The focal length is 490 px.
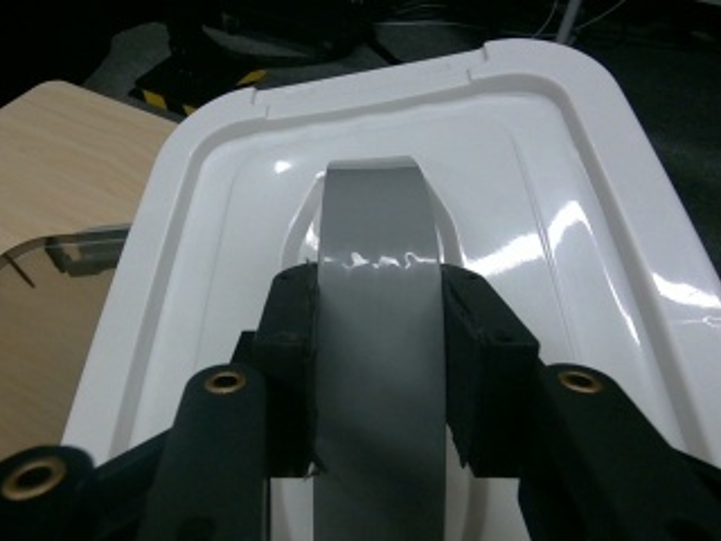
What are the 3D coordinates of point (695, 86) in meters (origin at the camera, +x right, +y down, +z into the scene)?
(1.078, -0.594, 1.635)

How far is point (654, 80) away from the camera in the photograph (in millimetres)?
1658

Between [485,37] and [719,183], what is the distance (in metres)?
0.93

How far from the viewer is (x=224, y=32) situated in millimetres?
1785

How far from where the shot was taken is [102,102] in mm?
556

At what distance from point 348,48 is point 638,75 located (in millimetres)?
983

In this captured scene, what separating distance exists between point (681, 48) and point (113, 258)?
6.894 feet

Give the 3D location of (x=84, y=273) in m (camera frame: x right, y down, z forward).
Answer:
(-0.167, 0.002, 0.286)

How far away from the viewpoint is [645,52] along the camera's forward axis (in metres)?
1.75

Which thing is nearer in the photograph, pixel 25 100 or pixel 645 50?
pixel 25 100

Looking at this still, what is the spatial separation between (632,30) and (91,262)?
6.956 ft

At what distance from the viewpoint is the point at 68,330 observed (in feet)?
1.00

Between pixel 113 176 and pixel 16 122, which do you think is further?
pixel 16 122

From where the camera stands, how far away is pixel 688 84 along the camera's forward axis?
5.401 feet

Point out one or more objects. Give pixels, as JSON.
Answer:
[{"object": "lid", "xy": [557, 204]}]

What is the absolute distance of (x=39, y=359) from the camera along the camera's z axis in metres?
0.29

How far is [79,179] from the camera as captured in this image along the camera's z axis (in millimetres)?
479
